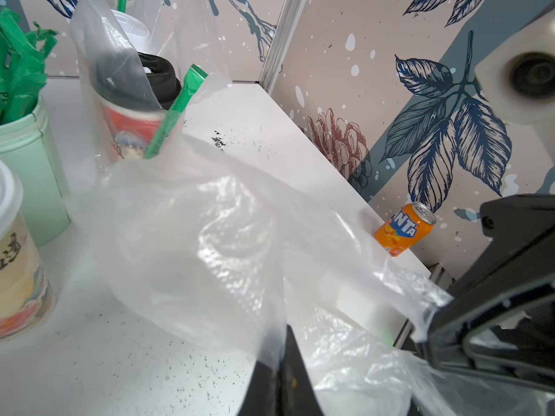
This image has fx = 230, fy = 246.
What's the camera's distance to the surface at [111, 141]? 27.1 centimeters
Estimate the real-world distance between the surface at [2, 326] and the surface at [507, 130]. 71.2 centimeters
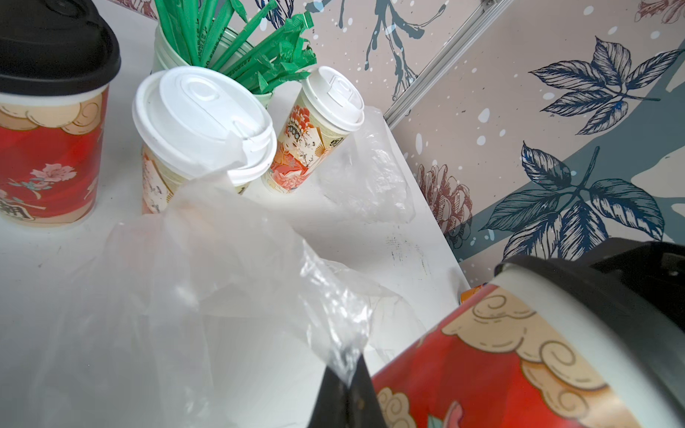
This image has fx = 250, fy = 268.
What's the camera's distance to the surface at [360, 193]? 53.4 centimeters
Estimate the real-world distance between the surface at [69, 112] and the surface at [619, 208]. 76.0 centimeters
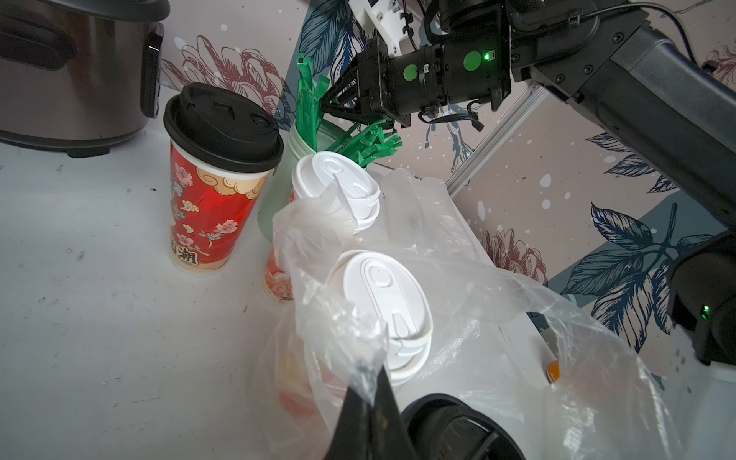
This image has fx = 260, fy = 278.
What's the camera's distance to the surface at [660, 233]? 51.7 centimeters
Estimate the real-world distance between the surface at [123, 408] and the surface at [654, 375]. 82.6 centimeters
